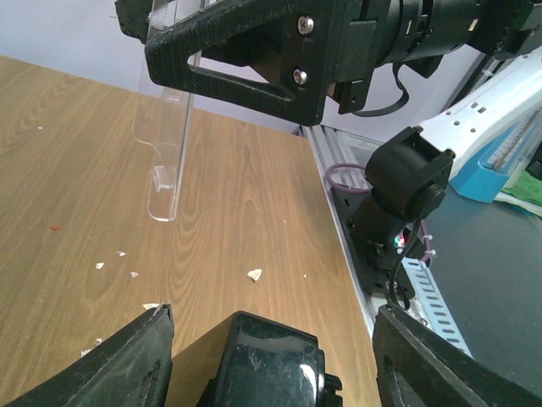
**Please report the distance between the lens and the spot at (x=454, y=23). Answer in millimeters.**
194

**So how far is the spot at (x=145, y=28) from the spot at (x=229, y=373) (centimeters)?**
16.5

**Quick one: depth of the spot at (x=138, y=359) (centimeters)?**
7.3

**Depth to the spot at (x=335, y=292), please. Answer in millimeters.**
372

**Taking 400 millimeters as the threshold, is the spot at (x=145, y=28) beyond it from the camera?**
Nope.

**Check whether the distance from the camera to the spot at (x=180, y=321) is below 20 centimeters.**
Nope.

